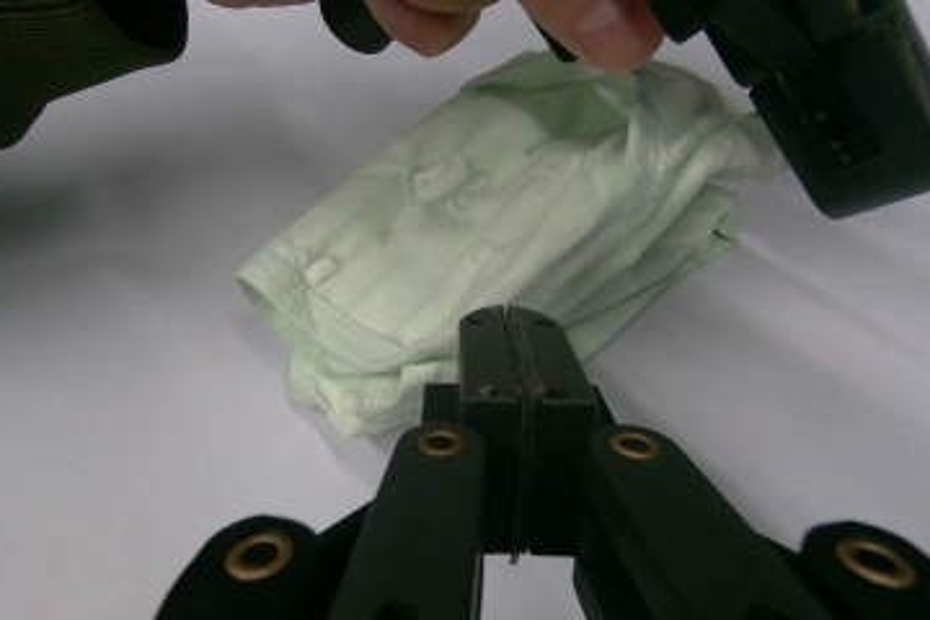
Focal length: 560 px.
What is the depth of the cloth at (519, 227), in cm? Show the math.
Real size ≈ 14.0 cm
Edges: (298, 402), (703, 82)
Size in the image = √((703 - 298)² + (402 - 82)²) = 516 px
Distance from the camera = focal length · real size / size in the image = 560 · 14.0 / 516 = 15.2 cm
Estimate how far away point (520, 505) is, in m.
0.075
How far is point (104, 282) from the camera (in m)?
0.204
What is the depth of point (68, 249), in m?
0.217
